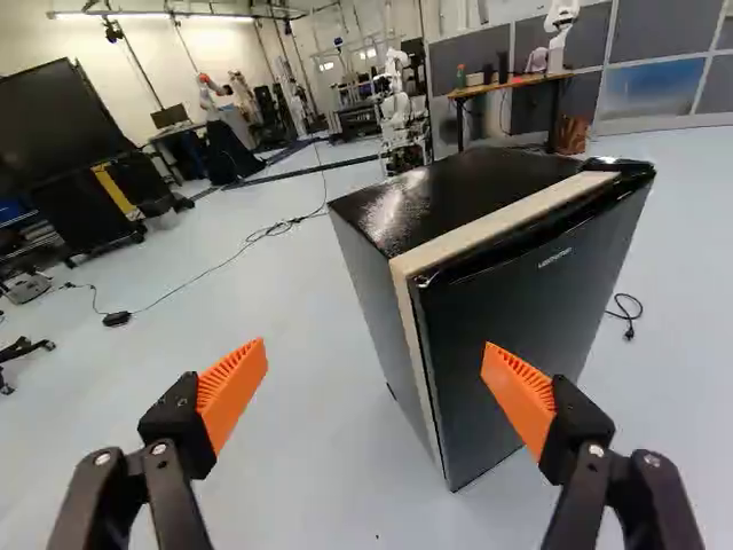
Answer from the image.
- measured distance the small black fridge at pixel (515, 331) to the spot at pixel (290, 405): 0.98 m
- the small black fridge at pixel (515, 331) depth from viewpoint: 0.48 m
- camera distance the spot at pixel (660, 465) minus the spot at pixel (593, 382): -0.87 m
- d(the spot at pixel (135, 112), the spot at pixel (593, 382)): 6.94 m
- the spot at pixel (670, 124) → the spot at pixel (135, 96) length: 7.54 m
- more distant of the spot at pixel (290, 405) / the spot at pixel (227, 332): The spot at pixel (227, 332)
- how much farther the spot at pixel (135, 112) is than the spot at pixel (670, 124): 1.85 m
